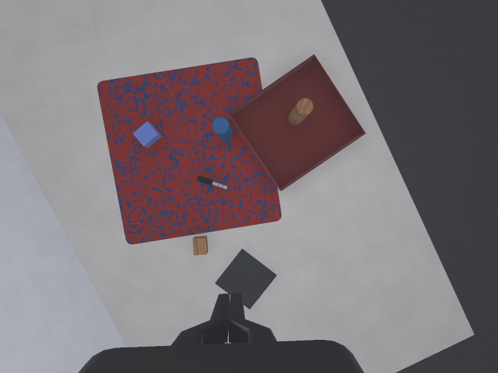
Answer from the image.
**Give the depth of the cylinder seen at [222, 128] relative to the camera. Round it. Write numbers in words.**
thirty-seven centimetres

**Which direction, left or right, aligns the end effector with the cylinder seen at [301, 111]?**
right

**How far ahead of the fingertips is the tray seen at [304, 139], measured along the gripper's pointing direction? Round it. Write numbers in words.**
thirty-one centimetres

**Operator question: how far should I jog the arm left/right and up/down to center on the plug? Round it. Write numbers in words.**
left by five centimetres and up by seven centimetres

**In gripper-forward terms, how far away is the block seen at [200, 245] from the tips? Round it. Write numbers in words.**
twenty-nine centimetres

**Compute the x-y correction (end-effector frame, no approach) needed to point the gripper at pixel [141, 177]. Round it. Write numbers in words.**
left by nineteen centimetres and up by eight centimetres

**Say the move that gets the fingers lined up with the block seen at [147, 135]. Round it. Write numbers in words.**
left by seventeen centimetres and up by sixteen centimetres

